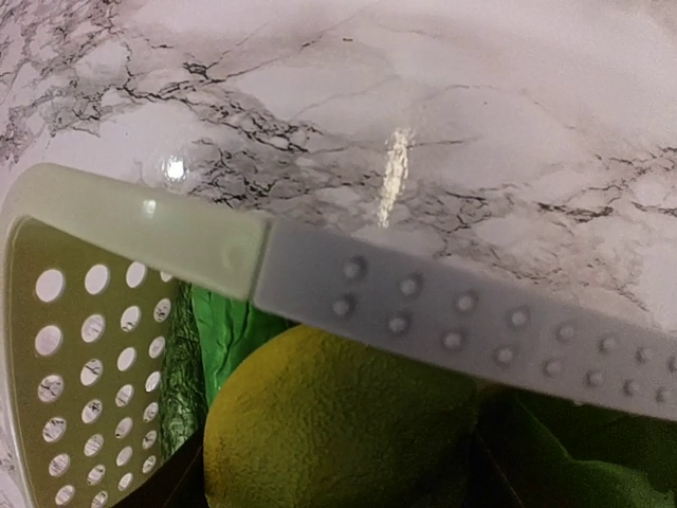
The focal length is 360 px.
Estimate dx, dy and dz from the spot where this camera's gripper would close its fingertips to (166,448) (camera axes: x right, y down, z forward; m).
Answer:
(-0.062, 0.021, 0.020)

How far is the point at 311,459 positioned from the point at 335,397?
13mm

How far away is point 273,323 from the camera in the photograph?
0.316 ft

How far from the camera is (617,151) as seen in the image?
100 mm

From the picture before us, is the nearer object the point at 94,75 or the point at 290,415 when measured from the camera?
the point at 290,415

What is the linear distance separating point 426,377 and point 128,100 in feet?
0.543

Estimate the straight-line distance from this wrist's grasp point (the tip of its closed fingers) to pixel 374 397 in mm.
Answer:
36

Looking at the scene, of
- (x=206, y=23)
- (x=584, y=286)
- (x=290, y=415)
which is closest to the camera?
(x=290, y=415)

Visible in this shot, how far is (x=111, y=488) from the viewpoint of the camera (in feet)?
0.327

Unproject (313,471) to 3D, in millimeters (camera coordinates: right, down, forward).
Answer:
(-3, 42, 61)

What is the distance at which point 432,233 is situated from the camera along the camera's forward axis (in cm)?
11.7

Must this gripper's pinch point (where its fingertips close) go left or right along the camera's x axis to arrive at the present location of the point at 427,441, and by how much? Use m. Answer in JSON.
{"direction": "right", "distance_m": 0.019}

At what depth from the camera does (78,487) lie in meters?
0.083

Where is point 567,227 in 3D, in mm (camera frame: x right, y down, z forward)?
(81, -8, 107)

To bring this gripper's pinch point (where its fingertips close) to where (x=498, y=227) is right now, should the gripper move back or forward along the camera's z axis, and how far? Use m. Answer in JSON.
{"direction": "forward", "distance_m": 0.019}

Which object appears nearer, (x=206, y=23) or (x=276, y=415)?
(x=276, y=415)

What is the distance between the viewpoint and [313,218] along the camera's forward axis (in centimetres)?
12.6

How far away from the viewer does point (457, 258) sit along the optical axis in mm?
116

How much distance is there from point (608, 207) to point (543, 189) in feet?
0.090

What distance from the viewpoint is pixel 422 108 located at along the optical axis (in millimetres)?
115

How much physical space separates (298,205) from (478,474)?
0.328ft

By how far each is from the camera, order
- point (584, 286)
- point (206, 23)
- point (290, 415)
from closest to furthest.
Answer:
1. point (290, 415)
2. point (584, 286)
3. point (206, 23)

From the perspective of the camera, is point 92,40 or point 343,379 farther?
point 92,40

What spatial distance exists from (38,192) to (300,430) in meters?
0.067

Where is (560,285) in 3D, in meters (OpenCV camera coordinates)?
(0.079, 0.012, 0.108)

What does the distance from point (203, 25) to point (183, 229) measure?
135 mm

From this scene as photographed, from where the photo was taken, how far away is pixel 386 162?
4.70 inches
